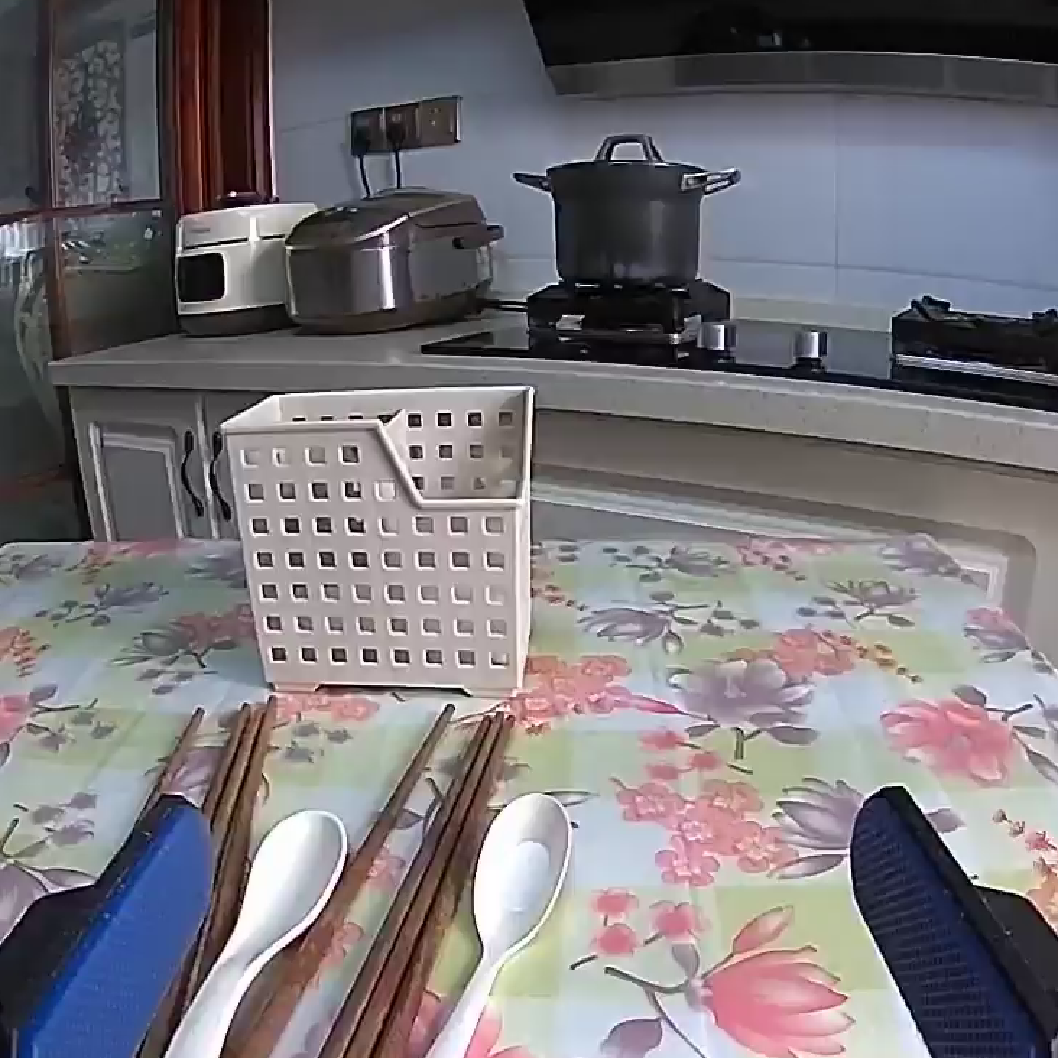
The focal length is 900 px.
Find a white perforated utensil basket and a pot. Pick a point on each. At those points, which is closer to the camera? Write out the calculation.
White perforated utensil basket: pixel (379, 508), depth: about 42.3 cm
Pot: pixel (628, 220), depth: about 102.2 cm
Depths: 42.3 < 102.2
Closer to the camera: white perforated utensil basket
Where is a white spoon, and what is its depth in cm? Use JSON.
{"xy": [523, 859], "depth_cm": 32.8}
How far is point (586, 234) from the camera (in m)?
1.05
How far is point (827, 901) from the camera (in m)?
0.31
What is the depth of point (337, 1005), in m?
0.27
